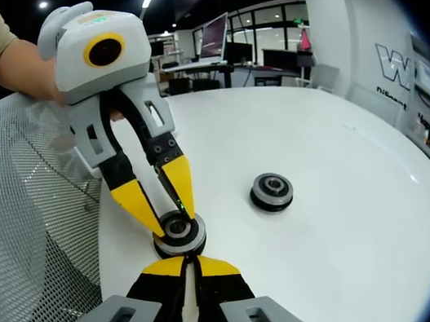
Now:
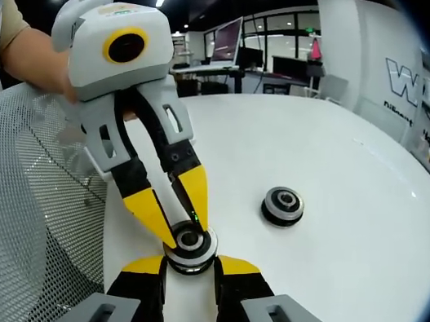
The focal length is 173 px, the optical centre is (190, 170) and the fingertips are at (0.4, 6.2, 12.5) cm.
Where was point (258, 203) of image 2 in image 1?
[246, 189]
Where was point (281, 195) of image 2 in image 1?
[268, 181]
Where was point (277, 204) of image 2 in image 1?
[264, 190]
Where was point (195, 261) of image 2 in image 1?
[183, 248]
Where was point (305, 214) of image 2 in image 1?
[295, 199]
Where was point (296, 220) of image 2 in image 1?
[286, 205]
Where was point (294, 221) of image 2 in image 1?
[284, 206]
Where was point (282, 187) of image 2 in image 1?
[270, 173]
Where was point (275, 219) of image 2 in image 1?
[264, 205]
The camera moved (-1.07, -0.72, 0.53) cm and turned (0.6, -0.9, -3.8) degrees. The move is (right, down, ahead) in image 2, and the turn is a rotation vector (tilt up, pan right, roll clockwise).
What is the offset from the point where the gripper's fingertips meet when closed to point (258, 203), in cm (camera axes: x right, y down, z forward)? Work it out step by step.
Match in image 1: (246, 189)
Lens distortion: too large to triangulate
Estimated depth ~ 17.0 cm
Right of the camera ~ 7.1 cm
Down from the camera ~ 3.5 cm
From the fingertips = (right, down, depth) - fingertips = (7.1, 3.5, 17.0) - (0.4, 6.2, 12.5) = (6.7, -2.7, 4.5) cm
Between the fingers? no
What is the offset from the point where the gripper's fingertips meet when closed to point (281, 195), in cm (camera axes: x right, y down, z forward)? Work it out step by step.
Match in image 1: (268, 181)
Lens distortion: too large to triangulate
Estimated depth ~ 14.9 cm
Right of the camera ~ 8.7 cm
Down from the camera ~ 2.4 cm
From the fingertips = (right, down, depth) - fingertips = (8.7, 2.4, 14.9) - (0.4, 6.2, 12.5) = (8.3, -3.8, 2.4) cm
Between the fingers? no
